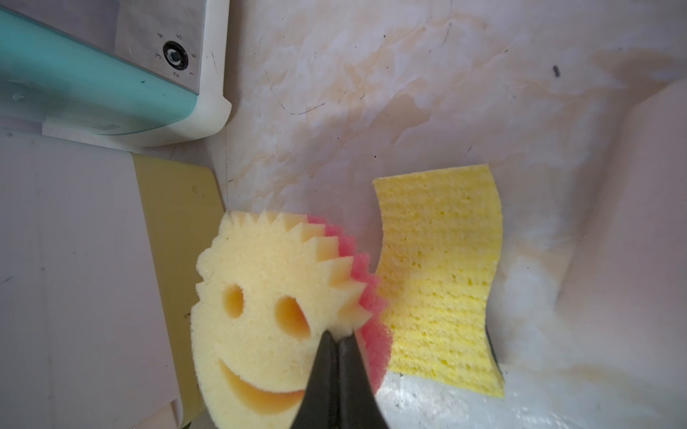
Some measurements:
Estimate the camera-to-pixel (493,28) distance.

0.147 m

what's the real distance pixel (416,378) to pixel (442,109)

0.167 m

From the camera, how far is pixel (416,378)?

0.160 m

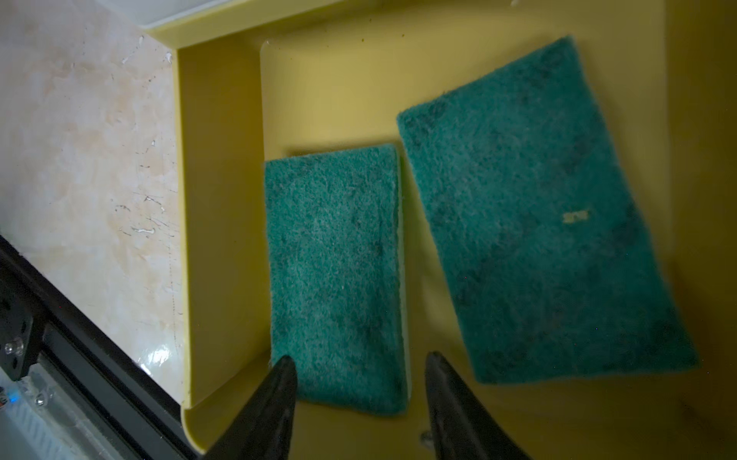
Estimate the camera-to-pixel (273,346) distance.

0.128 m

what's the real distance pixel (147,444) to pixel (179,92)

0.246 m

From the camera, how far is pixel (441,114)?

0.106 m

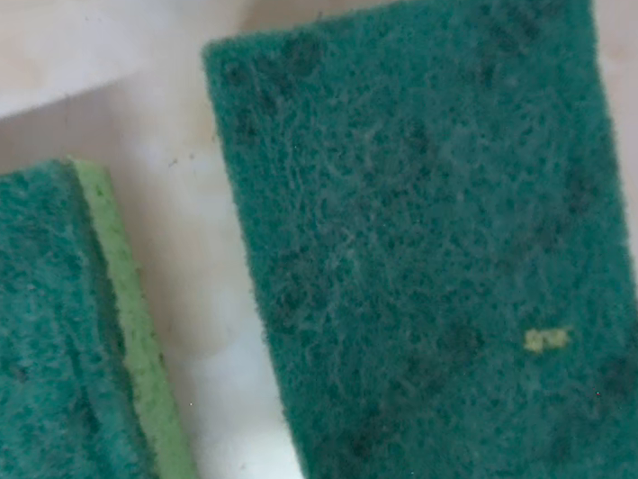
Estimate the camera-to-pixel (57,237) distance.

0.115 m

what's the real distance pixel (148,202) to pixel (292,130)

0.044 m

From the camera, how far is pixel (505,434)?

0.104 m

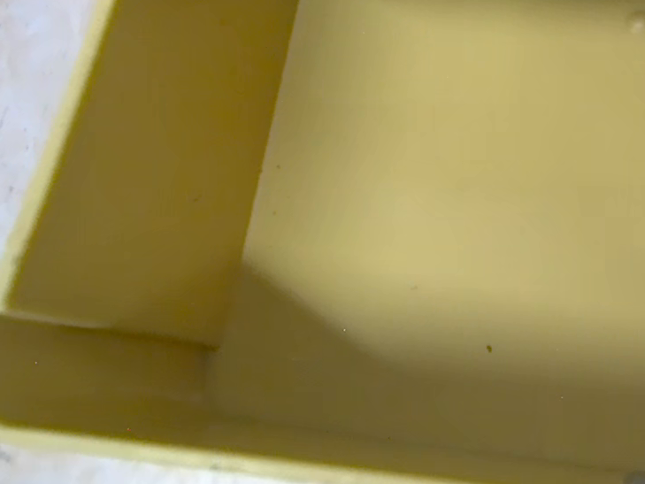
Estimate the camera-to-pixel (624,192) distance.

0.121 m

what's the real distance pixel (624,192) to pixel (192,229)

0.096 m

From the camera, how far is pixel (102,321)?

0.128 m

